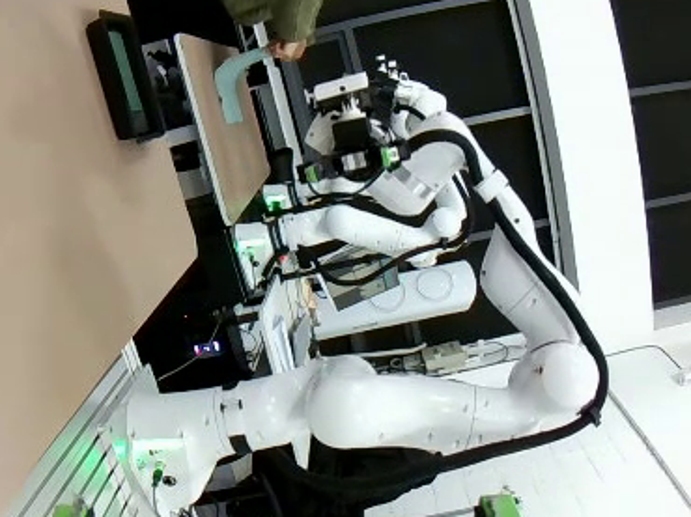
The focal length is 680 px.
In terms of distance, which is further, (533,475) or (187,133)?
(533,475)

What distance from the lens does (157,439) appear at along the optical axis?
955 mm

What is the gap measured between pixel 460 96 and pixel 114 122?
4194mm

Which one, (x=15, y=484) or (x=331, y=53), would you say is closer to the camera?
(x=15, y=484)

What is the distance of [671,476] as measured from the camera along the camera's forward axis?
339.3 centimetres

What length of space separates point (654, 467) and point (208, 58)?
10.771 feet

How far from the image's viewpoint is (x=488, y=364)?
5.10m

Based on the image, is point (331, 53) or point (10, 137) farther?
point (331, 53)

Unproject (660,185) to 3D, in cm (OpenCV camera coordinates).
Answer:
(246.4, -60.8, 491.4)

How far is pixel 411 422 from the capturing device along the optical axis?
0.96 m

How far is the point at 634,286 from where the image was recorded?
497.7 cm

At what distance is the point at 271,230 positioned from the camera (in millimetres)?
2181

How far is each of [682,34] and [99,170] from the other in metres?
5.06

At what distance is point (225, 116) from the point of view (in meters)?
2.20

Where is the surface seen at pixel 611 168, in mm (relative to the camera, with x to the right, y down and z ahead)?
(1968, -687, 4738)

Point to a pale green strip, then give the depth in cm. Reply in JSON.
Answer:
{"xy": [127, 73], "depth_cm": 90.4}

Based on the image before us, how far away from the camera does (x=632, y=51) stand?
4.63 metres

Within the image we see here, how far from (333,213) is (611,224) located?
3396 mm
